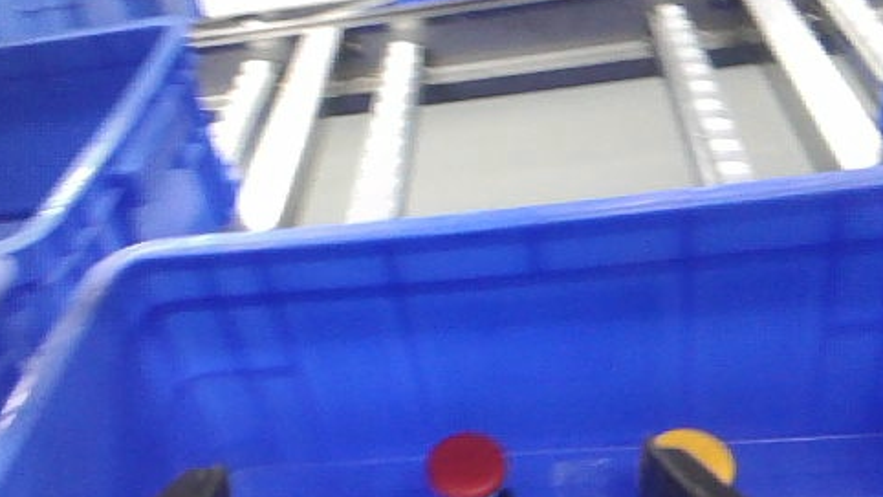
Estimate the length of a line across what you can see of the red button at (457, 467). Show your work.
Physical size ~ 3.6 cm
Endpoints: (427, 467), (504, 467)
Size in the image = 504 - 427 = 77 px
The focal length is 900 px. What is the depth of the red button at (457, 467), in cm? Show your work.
Depth = focal length * physical size / size in the image = 900 * 3.6 / 77 = 42.1 cm
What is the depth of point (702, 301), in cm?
43.7
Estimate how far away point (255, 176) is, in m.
0.813
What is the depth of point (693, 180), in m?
0.834
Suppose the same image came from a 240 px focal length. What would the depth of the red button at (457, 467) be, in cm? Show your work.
Depth = focal length * physical size / size in the image = 240 * 3.6 / 77 = 11.2 cm
